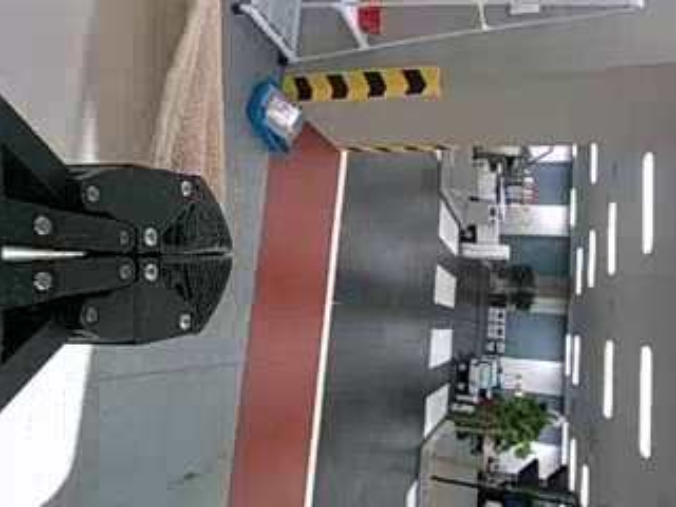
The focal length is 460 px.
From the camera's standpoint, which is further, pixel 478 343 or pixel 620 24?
pixel 478 343

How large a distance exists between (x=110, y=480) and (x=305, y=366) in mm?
1406

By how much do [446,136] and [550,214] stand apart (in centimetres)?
1104.1

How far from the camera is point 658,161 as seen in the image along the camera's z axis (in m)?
5.174

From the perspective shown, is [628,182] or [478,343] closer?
[628,182]

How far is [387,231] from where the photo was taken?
13.859 ft

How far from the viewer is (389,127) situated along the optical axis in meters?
2.550

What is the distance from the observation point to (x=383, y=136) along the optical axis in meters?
2.673

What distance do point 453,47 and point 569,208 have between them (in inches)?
459.71

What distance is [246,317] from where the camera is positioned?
2174 mm

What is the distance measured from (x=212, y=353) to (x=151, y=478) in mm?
490

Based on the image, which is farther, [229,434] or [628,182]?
[628,182]

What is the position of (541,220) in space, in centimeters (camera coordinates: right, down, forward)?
(570.1, -91.5, 1229.7)

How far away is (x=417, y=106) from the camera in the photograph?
2256 mm

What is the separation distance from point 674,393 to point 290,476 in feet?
12.760

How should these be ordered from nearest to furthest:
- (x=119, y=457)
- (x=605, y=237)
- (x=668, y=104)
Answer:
(x=119, y=457) → (x=668, y=104) → (x=605, y=237)

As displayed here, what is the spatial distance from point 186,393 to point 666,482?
4894 millimetres

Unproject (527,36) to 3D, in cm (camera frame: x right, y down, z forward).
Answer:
(80.3, -92.2, 186.4)

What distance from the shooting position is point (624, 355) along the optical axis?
249.85 inches

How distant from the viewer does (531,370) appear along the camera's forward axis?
39.905 ft

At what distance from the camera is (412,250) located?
16.972 feet

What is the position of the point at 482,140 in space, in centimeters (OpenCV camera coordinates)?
(82.4, -64.3, 253.4)

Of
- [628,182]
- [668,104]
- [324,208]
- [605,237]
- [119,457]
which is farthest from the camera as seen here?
[605,237]
